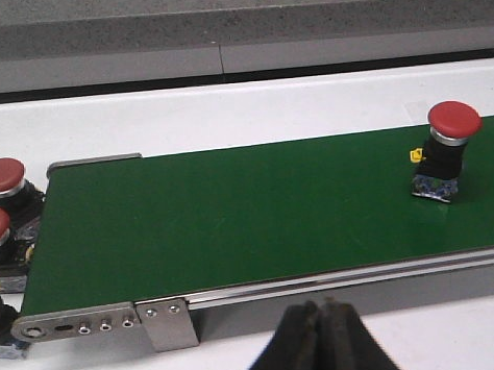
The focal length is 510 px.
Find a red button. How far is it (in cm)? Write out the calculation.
Location: (455, 119)
Edges: (428, 119), (480, 119)
Apparent size = 480 − 428 = 52 px
Real size ≈ 3.7 cm
Distance from the camera = focal length × real size ÷ apparent size = 510 × 3.7 ÷ 52 = 36.3 cm
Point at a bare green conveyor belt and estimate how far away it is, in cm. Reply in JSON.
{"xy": [168, 225], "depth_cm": 39.7}
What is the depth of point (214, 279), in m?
0.364
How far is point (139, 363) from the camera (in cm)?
39.8
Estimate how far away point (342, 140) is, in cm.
46.5
